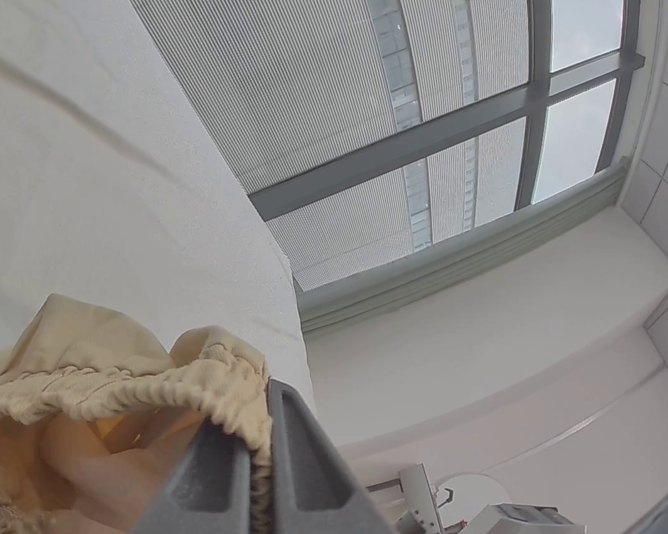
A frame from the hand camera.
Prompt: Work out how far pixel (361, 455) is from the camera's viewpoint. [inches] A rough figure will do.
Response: About 85 inches.

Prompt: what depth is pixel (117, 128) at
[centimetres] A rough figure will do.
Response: About 45 centimetres.

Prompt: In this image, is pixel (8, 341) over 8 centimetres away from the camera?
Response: Yes.

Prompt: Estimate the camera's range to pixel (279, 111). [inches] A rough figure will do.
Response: About 49 inches.

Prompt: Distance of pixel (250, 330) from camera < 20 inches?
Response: No.

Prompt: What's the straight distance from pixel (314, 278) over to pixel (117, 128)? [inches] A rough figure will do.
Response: About 62 inches.

